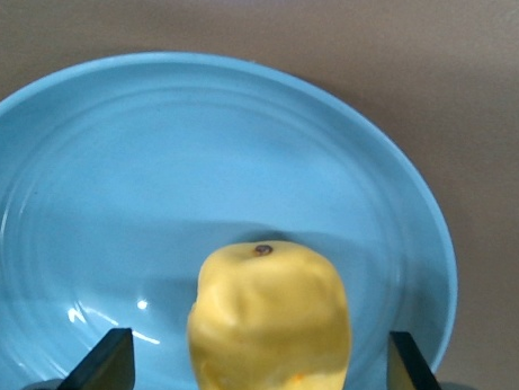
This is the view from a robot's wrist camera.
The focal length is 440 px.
**Question:** Compute the distance along the gripper's forward axis from the finger tips to the blue plate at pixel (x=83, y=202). Measure in inches.
**Answer:** 0.3 inches.

**Question:** From the wrist cam's point of view, where is the blue plate relative to the gripper's aim, horizontally and vertically in inches?
**Answer:** 2.7 inches to the left, 2.0 inches up.

